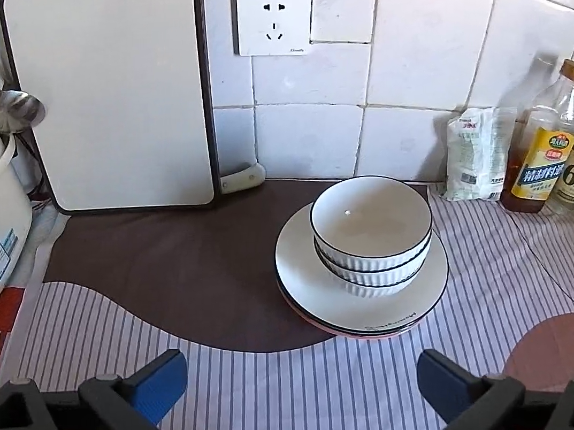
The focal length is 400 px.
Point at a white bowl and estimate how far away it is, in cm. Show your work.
Location: (368, 224)
Edges: (312, 227), (431, 219)
Size in pixels = √((431 - 312)² + (227 - 219)²) = 119 px
Real size ≈ 11.6 cm
Depth = focal length · real size / size in pixels = 400 · 11.6 / 119 = 39.0 cm
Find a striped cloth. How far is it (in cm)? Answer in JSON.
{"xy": [336, 400], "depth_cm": 39.5}
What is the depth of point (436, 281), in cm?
43.0
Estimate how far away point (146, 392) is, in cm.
10.3
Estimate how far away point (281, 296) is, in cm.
47.3
